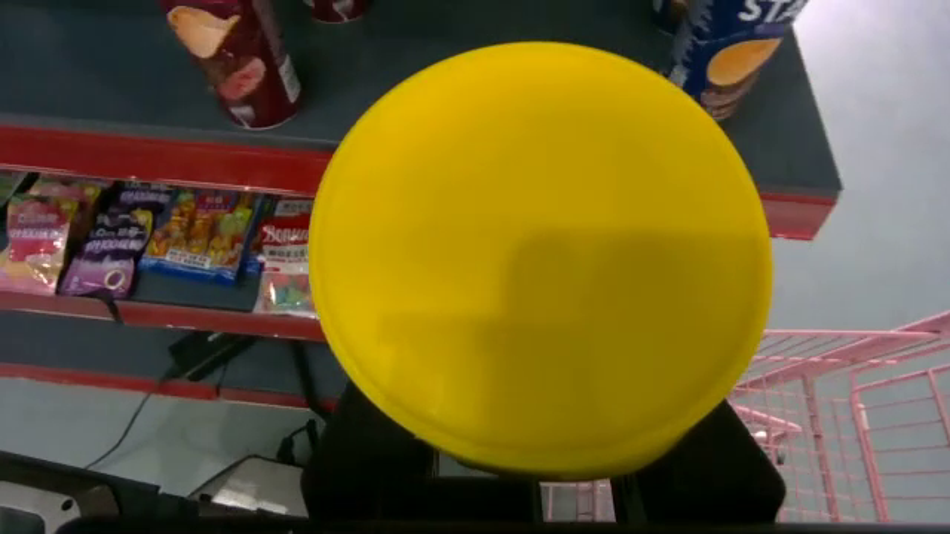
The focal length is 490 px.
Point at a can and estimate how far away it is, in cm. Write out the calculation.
Location: (226, 30)
Edge pixels: (202, 69), (280, 41)
Size in the image = √((280 - 202)² + (69 - 41)²) = 83 px
Actual size ≈ 6.0 cm
Distance = focal length × actual size / size in the image = 490 × 6.0 / 83 = 35.4 cm
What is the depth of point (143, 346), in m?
1.15
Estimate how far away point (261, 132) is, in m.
0.40
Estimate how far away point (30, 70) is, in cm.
44.9
